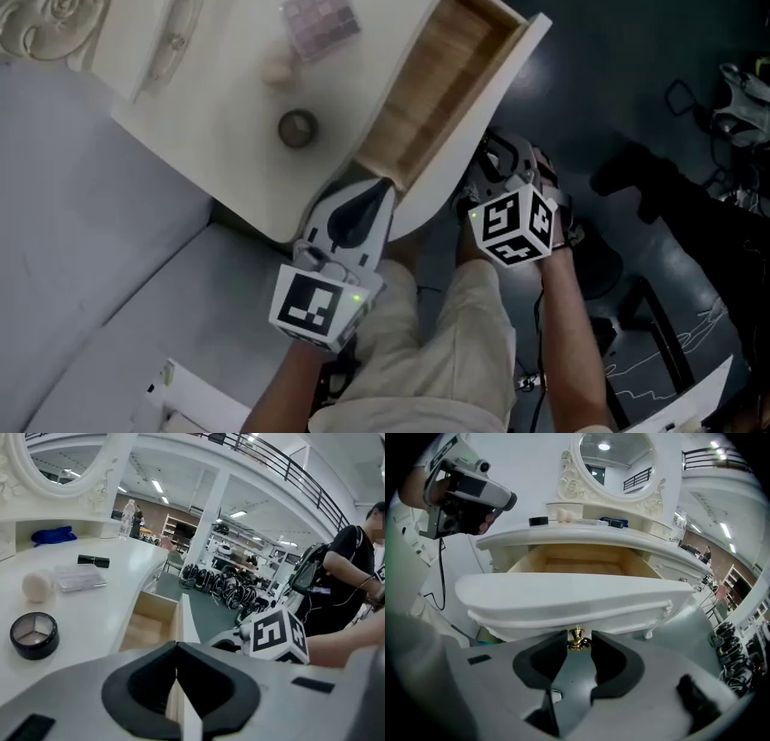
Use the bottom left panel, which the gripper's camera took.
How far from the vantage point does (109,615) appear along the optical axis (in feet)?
0.509

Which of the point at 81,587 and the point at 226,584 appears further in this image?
the point at 226,584

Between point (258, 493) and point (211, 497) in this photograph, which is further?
point (258, 493)

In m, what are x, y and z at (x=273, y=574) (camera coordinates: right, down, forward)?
(2.121, -0.301, 3.181)

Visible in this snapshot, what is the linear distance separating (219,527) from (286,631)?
9.310ft

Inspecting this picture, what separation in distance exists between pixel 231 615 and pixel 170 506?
4.502 metres

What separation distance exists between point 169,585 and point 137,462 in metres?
3.759

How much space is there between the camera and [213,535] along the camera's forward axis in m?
2.738

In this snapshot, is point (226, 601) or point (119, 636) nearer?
point (119, 636)

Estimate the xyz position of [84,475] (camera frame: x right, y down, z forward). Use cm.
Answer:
(-43.6, -46.7, 31.3)

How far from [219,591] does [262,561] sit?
1.678 meters

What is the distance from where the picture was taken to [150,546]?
0.686 meters

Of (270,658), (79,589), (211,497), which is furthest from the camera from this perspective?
(211,497)

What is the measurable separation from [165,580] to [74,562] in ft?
7.309

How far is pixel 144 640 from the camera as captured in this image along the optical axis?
0.992 feet

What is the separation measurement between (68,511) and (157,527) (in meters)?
4.862

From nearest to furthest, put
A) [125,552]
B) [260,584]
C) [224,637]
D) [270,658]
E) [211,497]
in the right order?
1. [270,658]
2. [224,637]
3. [125,552]
4. [211,497]
5. [260,584]

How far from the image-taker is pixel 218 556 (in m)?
2.821

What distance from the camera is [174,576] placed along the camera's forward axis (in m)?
2.818

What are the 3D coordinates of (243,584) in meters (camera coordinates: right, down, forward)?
(1.136, -0.041, 2.862)

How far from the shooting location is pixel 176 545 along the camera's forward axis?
4.782 meters

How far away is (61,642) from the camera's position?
0.088 m

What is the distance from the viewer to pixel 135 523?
412.1cm
